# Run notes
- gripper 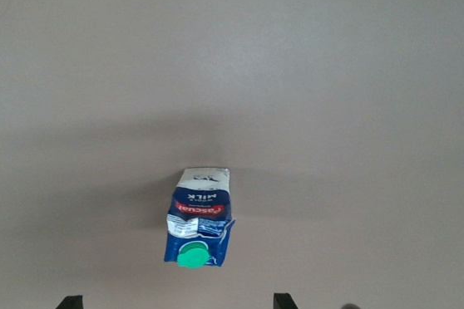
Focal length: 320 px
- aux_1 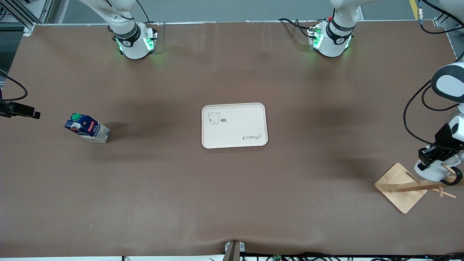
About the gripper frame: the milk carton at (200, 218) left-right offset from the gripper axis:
right: 0.5in
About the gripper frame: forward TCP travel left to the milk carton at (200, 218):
7.2in
